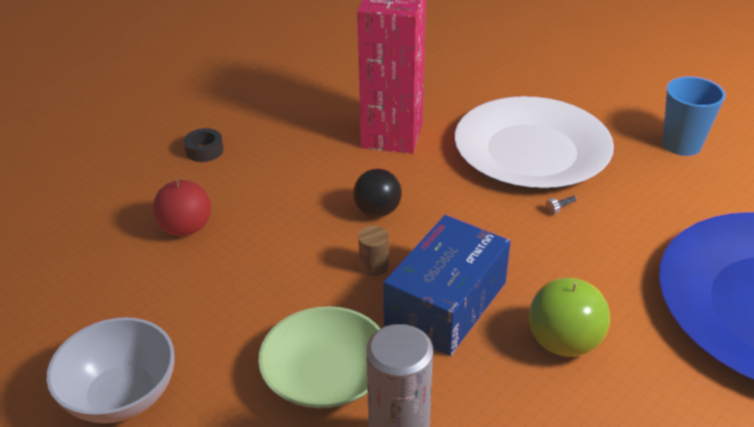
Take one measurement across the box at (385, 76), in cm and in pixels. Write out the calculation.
Actual span ≈ 8.3 cm
Opposite edges: (359, 76), (423, 76)
Apparent span = 423 - 359 = 64 px
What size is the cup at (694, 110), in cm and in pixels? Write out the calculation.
Actual span ≈ 9.8 cm
Opposite edges: (690, 155), (697, 78)
Apparent span = √((697 - 690)² + (155 - 78)²) = 77 px
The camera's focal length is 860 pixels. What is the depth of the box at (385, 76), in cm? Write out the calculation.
Depth = focal length × actual span / apparent span = 860 × 8.3 / 64 = 111.5 cm
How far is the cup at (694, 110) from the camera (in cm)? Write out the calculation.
Depth = focal length × actual span / apparent span = 860 × 9.8 / 77 = 109.5 cm
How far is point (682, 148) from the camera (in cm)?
108.8
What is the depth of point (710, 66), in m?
1.26
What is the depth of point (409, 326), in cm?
69.8
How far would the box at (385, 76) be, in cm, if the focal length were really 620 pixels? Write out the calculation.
Depth = focal length × actual span / apparent span = 620 × 8.3 / 64 = 80.4 cm
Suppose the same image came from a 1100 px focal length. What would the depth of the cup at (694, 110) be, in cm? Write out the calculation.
Depth = focal length × actual span / apparent span = 1100 × 9.8 / 77 = 140.0 cm
